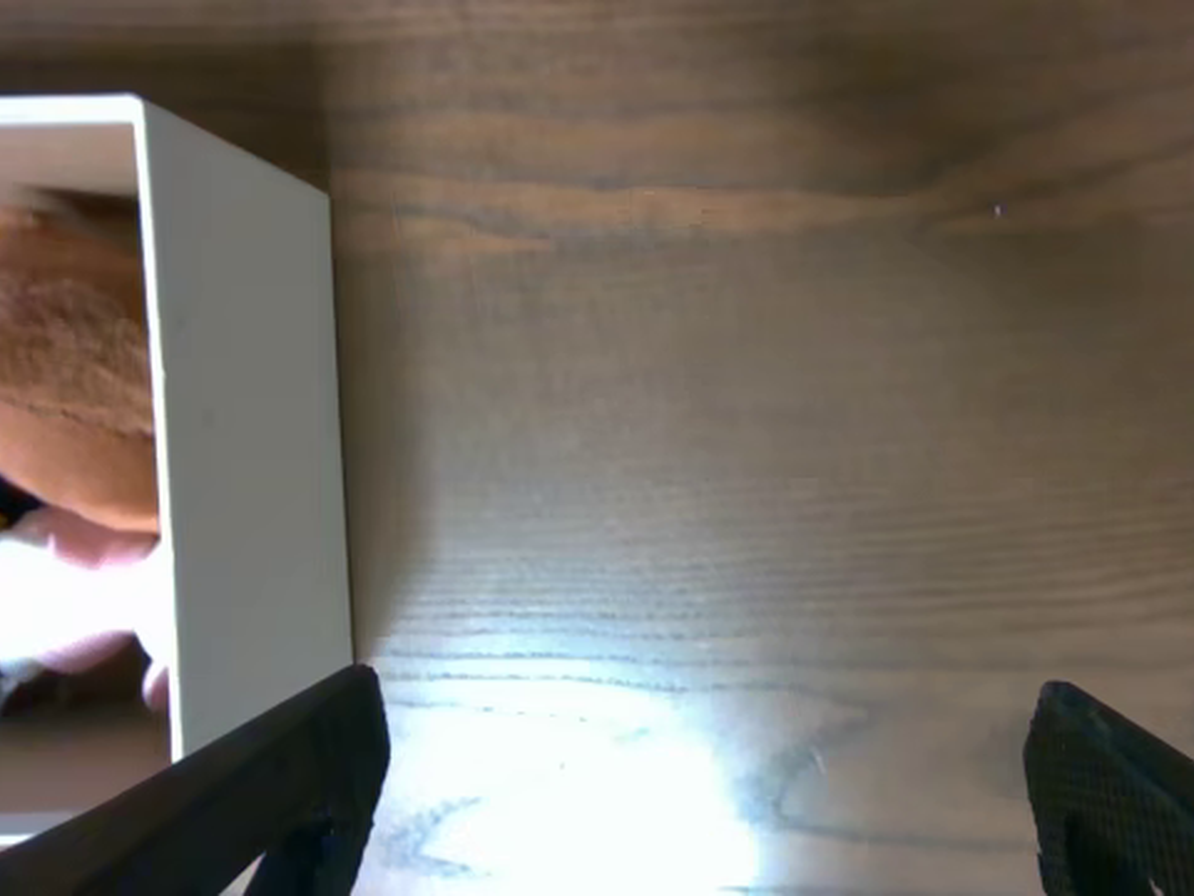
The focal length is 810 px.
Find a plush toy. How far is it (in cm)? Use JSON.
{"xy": [31, 349], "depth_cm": 20.7}
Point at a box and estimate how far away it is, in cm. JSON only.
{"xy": [8, 775], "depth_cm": 23.8}
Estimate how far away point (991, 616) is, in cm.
29.7
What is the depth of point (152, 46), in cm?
28.8
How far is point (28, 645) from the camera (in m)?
0.251
